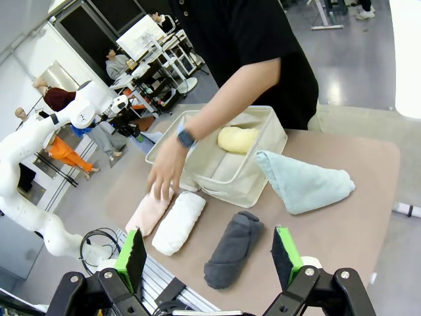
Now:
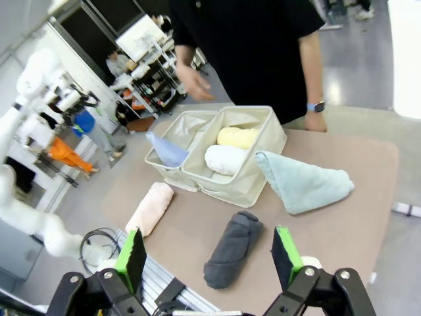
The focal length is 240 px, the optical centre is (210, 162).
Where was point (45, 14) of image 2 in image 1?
[45, 13]
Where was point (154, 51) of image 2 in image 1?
[155, 50]
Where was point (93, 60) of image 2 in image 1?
[92, 60]
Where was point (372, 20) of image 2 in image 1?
[373, 19]
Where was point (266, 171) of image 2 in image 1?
[267, 171]
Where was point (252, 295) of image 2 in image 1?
[253, 296]
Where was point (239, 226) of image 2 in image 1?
[240, 226]
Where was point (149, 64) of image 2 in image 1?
[149, 63]
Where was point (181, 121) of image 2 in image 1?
[182, 121]
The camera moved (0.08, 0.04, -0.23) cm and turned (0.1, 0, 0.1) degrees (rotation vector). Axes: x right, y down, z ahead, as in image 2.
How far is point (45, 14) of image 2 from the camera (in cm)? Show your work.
Match in image 1: (45, 13)
Lens distortion: too large to triangulate
Depth by eye ≈ 275.0 cm
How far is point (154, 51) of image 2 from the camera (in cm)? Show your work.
Match in image 1: (155, 50)
Lens distortion: too large to triangulate
Depth by eye ≈ 317.2 cm
